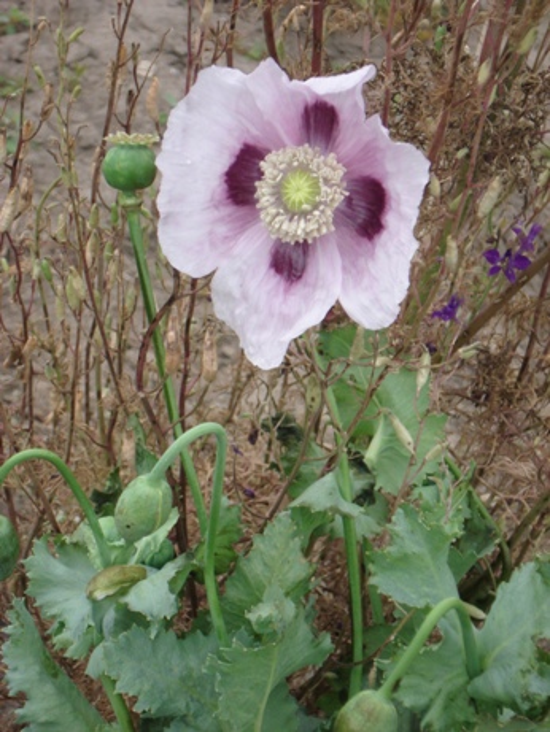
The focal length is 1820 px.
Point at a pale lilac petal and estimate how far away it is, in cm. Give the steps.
Location: (205, 170)
Edge pixels: (188, 273), (226, 69)
Size in the image = sqrt((226 - 188)^2 + (273 - 69)^2) = 208 px
Actual size: about 7.9 cm
Depth = focal length * actual size / size in the image = 1820 * 7.9 / 208 = 69.1 cm
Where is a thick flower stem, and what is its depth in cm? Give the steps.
Location: (158, 348)
Edge pixels: (123, 192), (202, 532)
Size in the image = sqrt((202 - 123)^2 + (532 - 192)^2) = 349 px
Actual size: about 13.6 cm
Depth = focal length * actual size / size in the image = 1820 * 13.6 / 349 = 70.9 cm
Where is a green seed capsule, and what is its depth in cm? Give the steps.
Location: (129, 162)
Edge pixels: (124, 191), (135, 135)
Size in the image = sqrt((135 - 124)^2 + (191 - 135)^2) = 57 px
Actual size: about 2.2 cm
Depth = focal length * actual size / size in the image = 1820 * 2.2 / 57 = 70.2 cm
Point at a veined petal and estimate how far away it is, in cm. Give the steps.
Location: (385, 232)
Edge pixels: (369, 327), (379, 119)
Size in the image = sqrt((379 - 369)^2 + (327 - 119)^2) = 208 px
Actual size: about 7.8 cm
Depth = focal length * actual size / size in the image = 1820 * 7.8 / 208 = 68.2 cm
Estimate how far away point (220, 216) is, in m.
0.71
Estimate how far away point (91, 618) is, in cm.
69.8
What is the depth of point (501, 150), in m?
0.79
